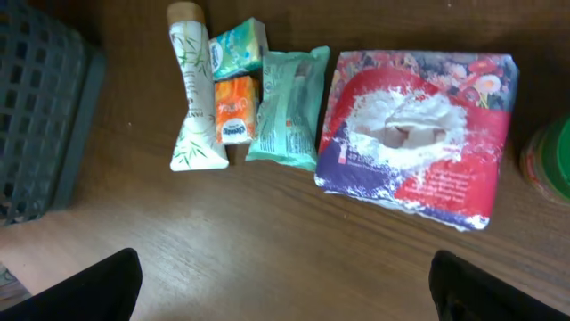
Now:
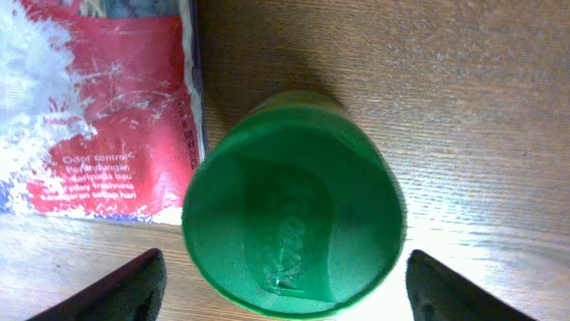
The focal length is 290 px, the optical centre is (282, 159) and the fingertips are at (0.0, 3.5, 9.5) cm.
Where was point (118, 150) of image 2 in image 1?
[466, 172]
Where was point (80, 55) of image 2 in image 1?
[469, 122]
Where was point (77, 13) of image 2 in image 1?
[473, 105]
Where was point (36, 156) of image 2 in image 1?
[422, 165]
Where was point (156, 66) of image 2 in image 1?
[501, 135]
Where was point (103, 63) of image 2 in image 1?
[479, 128]
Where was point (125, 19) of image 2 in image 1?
[496, 110]
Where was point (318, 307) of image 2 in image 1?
out of view
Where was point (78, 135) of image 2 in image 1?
[450, 159]
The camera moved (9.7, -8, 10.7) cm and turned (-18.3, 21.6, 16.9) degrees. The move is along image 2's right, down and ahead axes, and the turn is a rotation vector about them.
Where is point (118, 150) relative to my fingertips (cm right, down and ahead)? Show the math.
Match in image 1: (466, 172)
Lens distortion: small
Without the rotation = (466, 172) rotated by (18.3, -21.6, -16.9) degrees = (327, 47)
Shift in x = 327 - 118 = 209 px
Pixels from centre = 327 - 282 = 45 px
Depth = (focal length * move right - pixels from centre * move ahead) / shift = (290 * 9.7 - 45 * 10.7) / 209 = (2813 - 481.5) / 209 = 2331.5 / 209 = 11.2 cm
Right of the camera = (x - centre x) * depth / focal length = (118 - 282) * 11.2 / 290 = -6.3 cm
Down from the camera = (y - centre y) * depth / focal length = (150 - 159) * 11.2 / 290 = -0.3 cm
From the fingertips = (right, down, depth) - fingertips = (-6.3, -0.3, 11.2) - (0.0, 3.5, 9.5) = (-6.3, -3.8, 1.7) cm
Is that point where the fingertips would close? no
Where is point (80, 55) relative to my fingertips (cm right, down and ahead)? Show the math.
Match in image 1: (469, 122)
Lens distortion: small
Without the rotation = (469, 122) rotated by (18.3, -21.6, -16.9) degrees = (322, -4)
Shift in x = 322 - 80 = 242 px
Pixels from centre = 322 - 282 = 40 px
Depth = (focal length * move right - pixels from centre * move ahead) / shift = (290 * 9.7 - 40 * 10.7) / 242 = (2813 - 428) / 242 = 2385 / 242 = 9.9 cm
Right of the camera = (x - centre x) * depth / focal length = (80 - 282) * 9.9 / 290 = -6.9 cm
Down from the camera = (y - centre y) * depth / focal length = (55 - 159) * 9.9 / 290 = -3.6 cm
From the fingertips = (right, down, depth) - fingertips = (-6.9, -3.6, 9.9) - (0.0, 3.5, 9.5) = (-6.9, -7.1, 0.4) cm
Is that point where the fingertips would close? no
